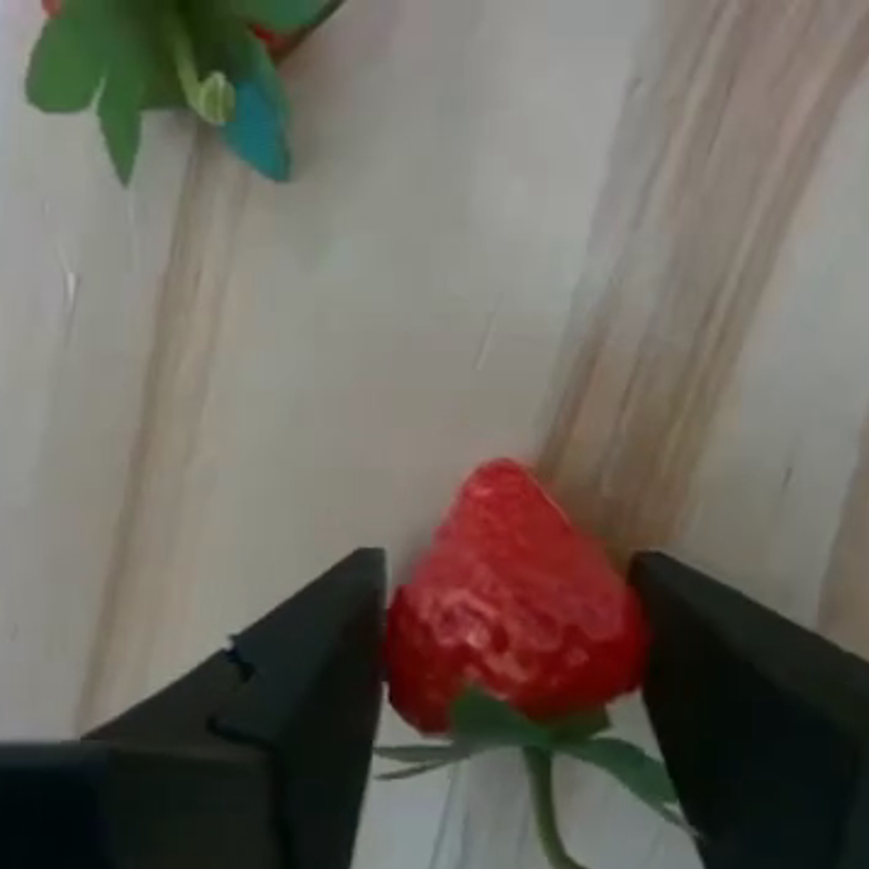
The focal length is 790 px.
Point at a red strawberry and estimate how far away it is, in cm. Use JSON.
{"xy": [514, 612], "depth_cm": 8.7}
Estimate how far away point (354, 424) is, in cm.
11.2
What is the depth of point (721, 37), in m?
0.106
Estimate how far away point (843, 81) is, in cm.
10.5
